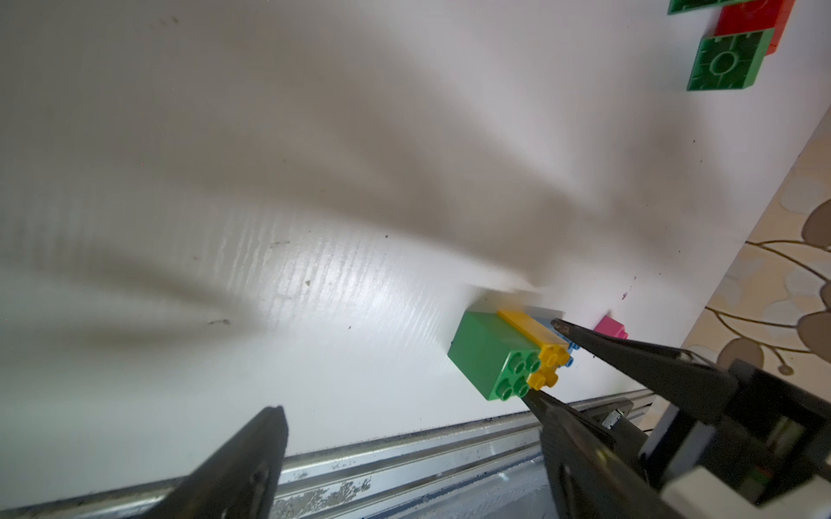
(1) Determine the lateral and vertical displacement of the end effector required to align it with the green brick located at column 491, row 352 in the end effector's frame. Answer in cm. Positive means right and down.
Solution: (4.3, 2.8)
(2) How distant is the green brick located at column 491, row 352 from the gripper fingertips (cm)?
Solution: 7.9
